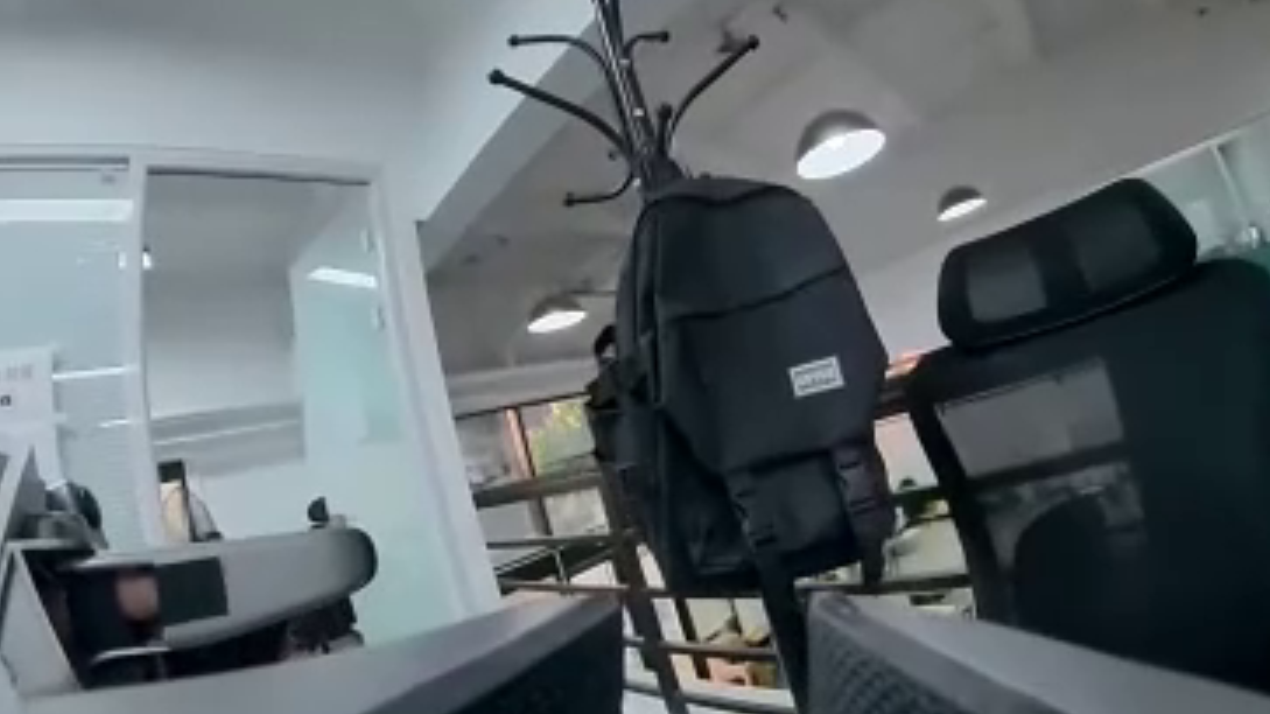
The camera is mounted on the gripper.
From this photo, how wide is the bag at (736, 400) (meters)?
0.284 meters
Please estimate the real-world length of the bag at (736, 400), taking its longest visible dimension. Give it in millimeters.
408 millimeters
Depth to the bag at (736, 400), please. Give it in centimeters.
49.3 centimeters
